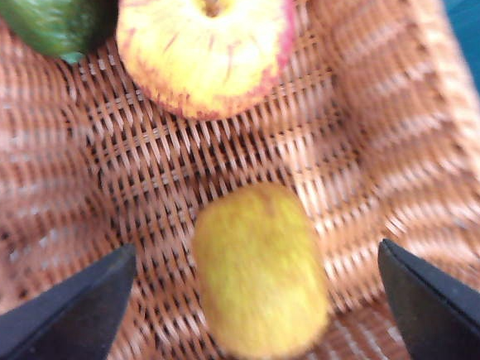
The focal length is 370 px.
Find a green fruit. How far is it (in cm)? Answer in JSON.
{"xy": [50, 5], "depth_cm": 14.8}
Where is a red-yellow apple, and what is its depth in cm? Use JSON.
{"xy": [204, 32], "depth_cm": 12.7}
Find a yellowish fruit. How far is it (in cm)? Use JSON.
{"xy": [260, 270], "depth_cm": 13.7}
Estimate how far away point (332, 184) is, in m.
0.196
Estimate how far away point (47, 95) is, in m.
0.176
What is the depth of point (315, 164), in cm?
19.7
